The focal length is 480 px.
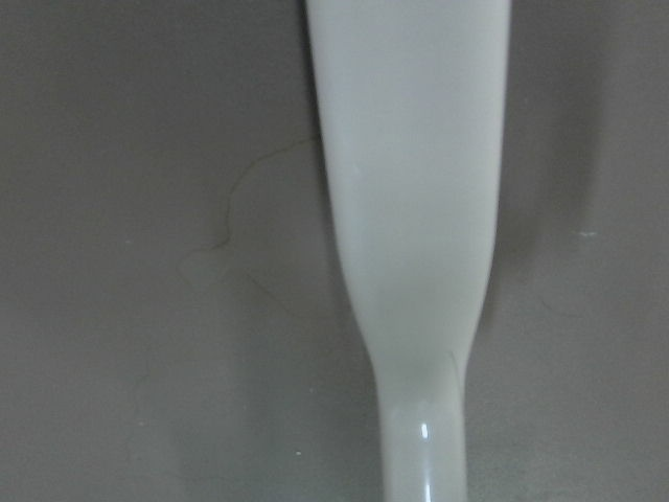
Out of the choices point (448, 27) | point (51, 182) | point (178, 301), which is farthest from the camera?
point (178, 301)

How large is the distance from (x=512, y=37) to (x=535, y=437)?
0.166 m

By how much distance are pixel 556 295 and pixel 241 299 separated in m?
0.119

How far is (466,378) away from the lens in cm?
19.9

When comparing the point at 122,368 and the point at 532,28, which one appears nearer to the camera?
the point at 532,28

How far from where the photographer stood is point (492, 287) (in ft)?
0.591

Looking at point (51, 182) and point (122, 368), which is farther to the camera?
point (122, 368)

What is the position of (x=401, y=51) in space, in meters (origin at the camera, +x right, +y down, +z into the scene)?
(0.019, -0.056, 0.137)

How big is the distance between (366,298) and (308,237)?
0.030 m

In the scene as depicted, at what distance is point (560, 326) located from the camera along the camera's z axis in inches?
7.36

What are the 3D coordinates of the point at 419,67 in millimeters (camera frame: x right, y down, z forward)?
(24, -52, 139)

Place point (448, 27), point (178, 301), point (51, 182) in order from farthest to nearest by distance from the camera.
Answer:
1. point (178, 301)
2. point (51, 182)
3. point (448, 27)

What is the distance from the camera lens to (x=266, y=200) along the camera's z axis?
6.59 inches

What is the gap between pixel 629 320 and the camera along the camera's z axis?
185mm

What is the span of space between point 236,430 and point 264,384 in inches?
1.19

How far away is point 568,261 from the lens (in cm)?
17.4

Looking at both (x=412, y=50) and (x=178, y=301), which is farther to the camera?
(x=178, y=301)

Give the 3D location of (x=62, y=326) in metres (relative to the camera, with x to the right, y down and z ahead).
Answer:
(-0.110, 0.031, 0.193)

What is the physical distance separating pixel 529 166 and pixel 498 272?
0.040 m

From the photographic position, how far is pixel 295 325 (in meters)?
0.190

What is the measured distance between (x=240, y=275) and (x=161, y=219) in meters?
0.035

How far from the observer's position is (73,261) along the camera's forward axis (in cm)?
18.0

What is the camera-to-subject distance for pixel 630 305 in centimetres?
18.2
